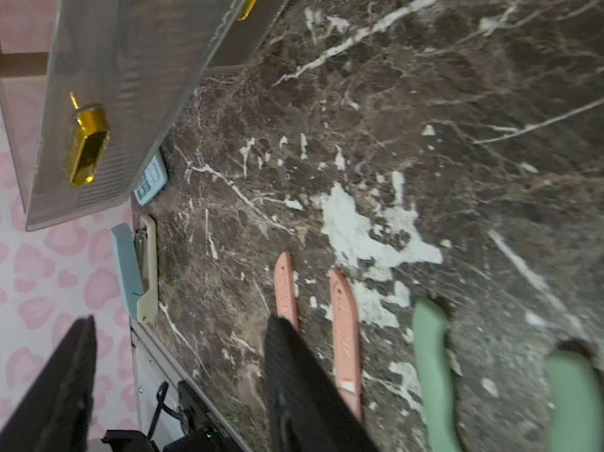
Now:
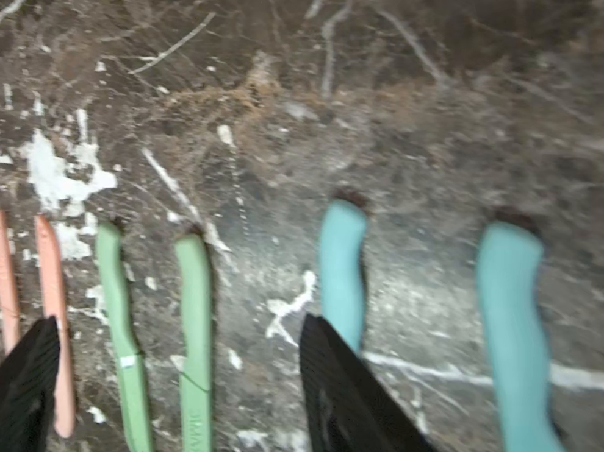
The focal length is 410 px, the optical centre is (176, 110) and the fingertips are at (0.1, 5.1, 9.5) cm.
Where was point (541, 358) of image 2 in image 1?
out of view
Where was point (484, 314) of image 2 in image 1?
out of view
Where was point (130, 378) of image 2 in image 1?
out of view
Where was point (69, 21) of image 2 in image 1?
[387, 80]
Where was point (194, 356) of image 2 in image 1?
out of view
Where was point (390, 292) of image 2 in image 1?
out of view
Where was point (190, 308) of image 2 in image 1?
[567, 446]
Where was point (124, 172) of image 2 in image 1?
[456, 250]
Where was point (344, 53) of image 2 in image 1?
out of view
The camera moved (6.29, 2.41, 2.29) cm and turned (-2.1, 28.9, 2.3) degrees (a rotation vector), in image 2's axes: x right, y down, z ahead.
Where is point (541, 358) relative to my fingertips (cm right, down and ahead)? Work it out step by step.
In image 1: out of view, so can't triangulate
Depth ~ 15.5 cm
Right of the camera ~ 13.9 cm
Down from the camera ~ 8.8 cm
Offset = (right, down, depth) - fingertips = (13.9, 8.8, 15.5) - (0.1, 5.1, 9.5) = (13.8, 3.7, 6.0) cm
Between the fingers? no
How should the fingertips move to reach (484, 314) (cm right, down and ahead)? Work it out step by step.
In image 1: out of view, so can't triangulate
Depth ~ 16.3 cm
Right of the camera ~ 12.3 cm
Down from the camera ~ 7.6 cm
Offset = (right, down, depth) - fingertips = (12.3, 7.6, 16.3) - (0.1, 5.1, 9.5) = (12.2, 2.5, 6.8) cm
Between the fingers? no
